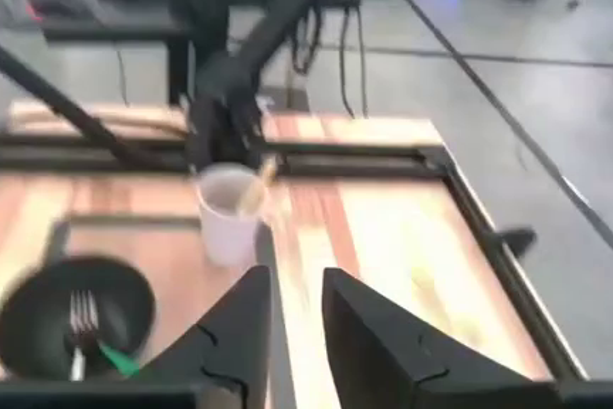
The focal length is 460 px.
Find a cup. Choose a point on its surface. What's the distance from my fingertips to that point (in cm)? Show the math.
Where the fingertips would meet: pixel (299, 284), depth ≈ 10.9 cm
Cup: pixel (226, 178), depth ≈ 56.8 cm
Ahead = object depth - fingertip depth = 56.8 - 10.9 = 45.9 cm
Right of the fingertips ≈ -4.5 cm
Down from the fingertips ≈ -5.3 cm
Straight-line distance = sqrt(ahead^2 + right^2 + down^2) = sqrt(45.9^2 + (-4.5)^2 + (-5.3)^2) = 46.4 cm
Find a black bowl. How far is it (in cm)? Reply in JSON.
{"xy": [33, 352], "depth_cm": 44.9}
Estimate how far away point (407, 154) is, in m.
0.802
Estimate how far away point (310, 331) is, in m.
0.542
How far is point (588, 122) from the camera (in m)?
2.942
